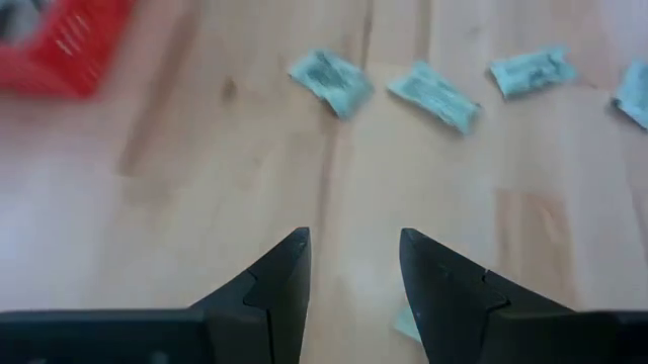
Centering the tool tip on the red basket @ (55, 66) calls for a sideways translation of 14.5 centimeters to the left.
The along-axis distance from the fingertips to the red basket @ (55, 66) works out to 7.4 centimeters.
